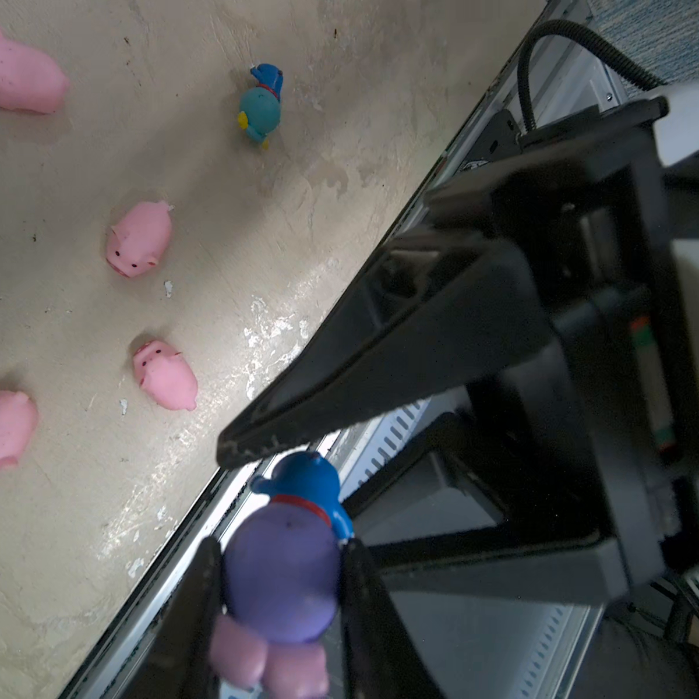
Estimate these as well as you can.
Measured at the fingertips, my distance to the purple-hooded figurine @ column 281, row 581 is 1.5 cm.
